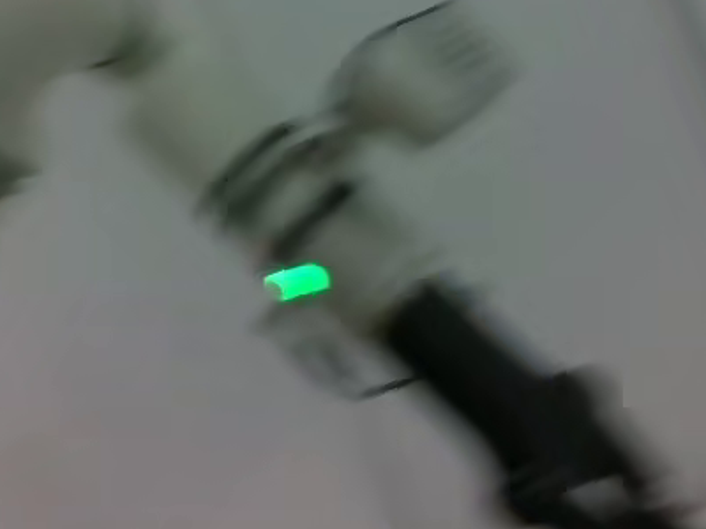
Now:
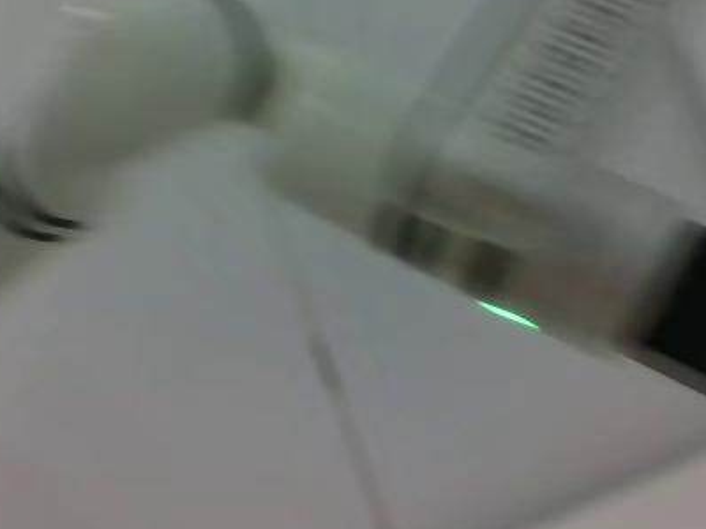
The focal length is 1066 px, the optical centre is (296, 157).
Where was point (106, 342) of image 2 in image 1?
[110, 339]
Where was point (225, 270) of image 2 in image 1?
[236, 270]
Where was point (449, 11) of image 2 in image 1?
[484, 9]
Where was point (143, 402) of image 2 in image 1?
[145, 403]
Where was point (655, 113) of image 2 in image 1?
[698, 125]
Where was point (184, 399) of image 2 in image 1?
[187, 401]
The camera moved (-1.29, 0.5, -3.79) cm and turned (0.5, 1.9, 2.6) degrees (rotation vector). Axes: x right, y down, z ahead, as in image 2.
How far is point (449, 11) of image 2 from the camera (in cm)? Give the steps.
In image 1: (484, 9)
Lens distortion: small
Corrected for the turn = (484, 9) rotated by (-0.5, -1.9, -2.6) degrees = (441, 12)
Disparity in x = 441 - 449 = -8 px, too small to triangulate
Estimated depth ≈ 91.2 cm
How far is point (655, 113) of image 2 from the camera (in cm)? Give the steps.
In image 1: (698, 125)
Lens distortion: small
Corrected for the turn = (698, 125) rotated by (-0.5, -1.9, -2.6) degrees = (656, 117)
Disparity in y = 117 - 113 = 4 px, too small to triangulate
Estimated depth ≈ 93.7 cm
